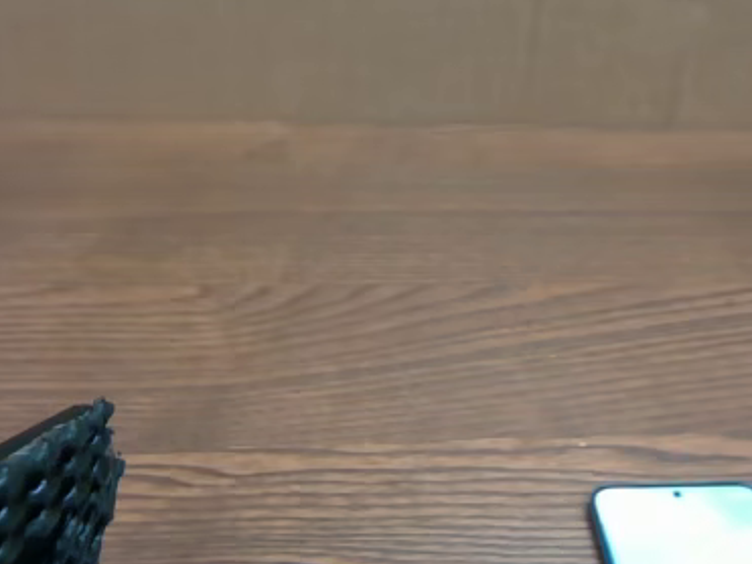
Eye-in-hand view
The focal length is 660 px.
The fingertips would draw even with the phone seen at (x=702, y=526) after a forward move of 11.0 cm.
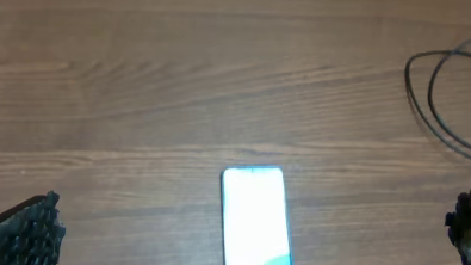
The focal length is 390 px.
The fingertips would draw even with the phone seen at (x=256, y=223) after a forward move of 25.9 cm.
